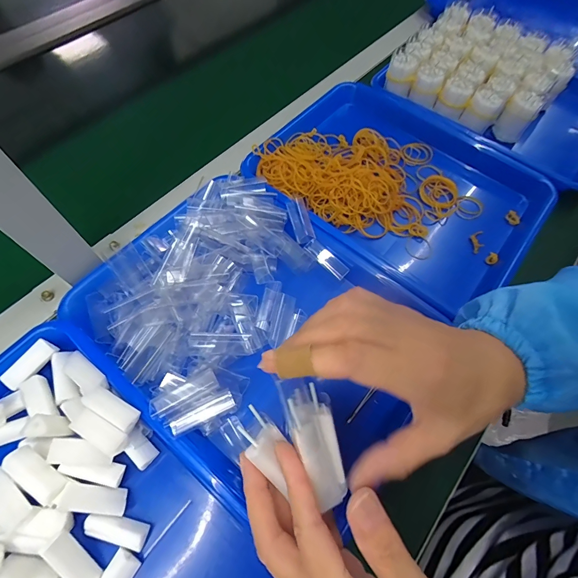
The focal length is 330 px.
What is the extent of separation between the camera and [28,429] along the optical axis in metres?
0.26

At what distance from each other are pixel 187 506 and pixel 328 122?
0.54m

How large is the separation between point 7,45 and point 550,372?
174.2 centimetres

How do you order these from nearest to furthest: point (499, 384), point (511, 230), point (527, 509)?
point (499, 384) → point (527, 509) → point (511, 230)

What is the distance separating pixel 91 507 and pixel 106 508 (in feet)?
0.04

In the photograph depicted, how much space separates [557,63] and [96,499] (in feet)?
2.41

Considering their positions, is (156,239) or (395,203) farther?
(395,203)

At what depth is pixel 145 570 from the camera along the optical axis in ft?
0.84

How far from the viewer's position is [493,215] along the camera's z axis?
0.43 metres

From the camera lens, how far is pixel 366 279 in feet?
1.17

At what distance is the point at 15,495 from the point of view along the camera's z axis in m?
0.25

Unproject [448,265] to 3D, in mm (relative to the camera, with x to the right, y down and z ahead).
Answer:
(182, -27, 380)

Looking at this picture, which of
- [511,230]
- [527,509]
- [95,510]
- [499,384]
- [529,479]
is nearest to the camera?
[499,384]

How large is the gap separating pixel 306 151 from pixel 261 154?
0.06 meters

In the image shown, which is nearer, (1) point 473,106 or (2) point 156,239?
(2) point 156,239

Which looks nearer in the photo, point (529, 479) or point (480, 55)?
point (529, 479)

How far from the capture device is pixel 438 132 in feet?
1.48

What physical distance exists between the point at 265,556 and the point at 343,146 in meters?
0.44

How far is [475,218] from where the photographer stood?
413 mm

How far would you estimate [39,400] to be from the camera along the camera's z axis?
0.959 ft

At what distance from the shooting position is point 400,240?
0.40 m

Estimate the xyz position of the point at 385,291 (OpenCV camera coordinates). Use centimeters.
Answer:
(10.1, 0.3, 34.9)

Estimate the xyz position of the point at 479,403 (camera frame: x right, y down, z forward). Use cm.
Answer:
(11.1, 6.7, 19.3)
